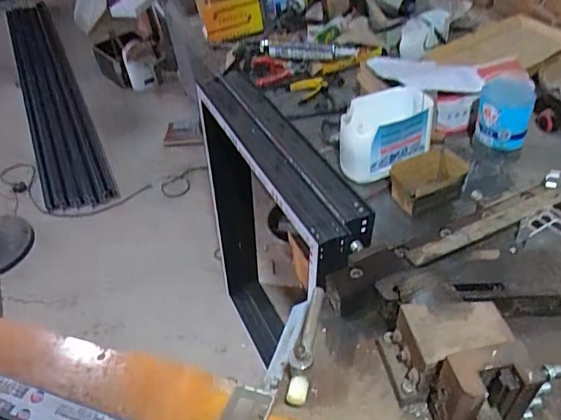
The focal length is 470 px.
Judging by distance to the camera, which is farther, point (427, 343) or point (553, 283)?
point (553, 283)

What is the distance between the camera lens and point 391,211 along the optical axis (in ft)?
3.388

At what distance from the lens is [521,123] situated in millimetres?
1012

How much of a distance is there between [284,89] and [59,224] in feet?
5.066

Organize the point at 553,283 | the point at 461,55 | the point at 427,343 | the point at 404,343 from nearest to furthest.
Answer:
the point at 427,343 → the point at 404,343 → the point at 553,283 → the point at 461,55

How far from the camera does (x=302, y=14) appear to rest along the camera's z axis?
180.0 centimetres

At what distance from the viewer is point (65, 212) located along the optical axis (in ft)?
8.119

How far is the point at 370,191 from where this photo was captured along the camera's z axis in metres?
1.071

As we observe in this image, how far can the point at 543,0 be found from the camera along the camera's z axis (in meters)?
1.480

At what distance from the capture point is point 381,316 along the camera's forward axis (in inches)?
24.88

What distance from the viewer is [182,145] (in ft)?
9.218

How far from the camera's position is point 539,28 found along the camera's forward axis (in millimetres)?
1431

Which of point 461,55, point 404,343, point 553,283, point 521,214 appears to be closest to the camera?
point 404,343

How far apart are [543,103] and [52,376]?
1127 millimetres

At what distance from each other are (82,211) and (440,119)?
1919mm

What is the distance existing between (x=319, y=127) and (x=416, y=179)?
413 mm

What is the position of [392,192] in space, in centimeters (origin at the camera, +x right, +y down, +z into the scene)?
(24.5, -3.7, 103.1)

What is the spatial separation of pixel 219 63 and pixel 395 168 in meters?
1.001

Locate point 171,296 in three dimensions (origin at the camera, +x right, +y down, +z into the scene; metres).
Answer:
(-0.465, 0.372, 2.006)

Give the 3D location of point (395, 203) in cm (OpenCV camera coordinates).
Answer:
(25.1, -1.2, 103.2)

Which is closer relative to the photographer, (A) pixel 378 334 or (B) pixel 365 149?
(A) pixel 378 334

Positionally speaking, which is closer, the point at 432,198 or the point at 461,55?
the point at 432,198

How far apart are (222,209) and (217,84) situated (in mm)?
504
